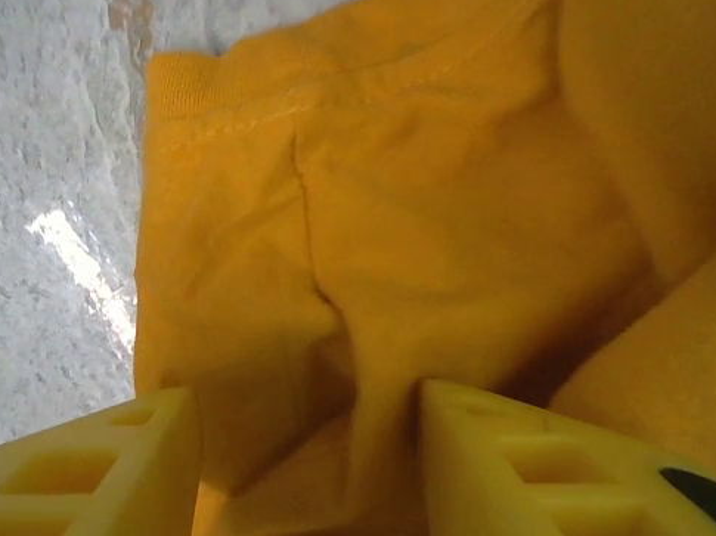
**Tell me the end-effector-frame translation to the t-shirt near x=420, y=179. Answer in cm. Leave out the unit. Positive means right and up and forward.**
(+2.1, +2.8, +3.0)

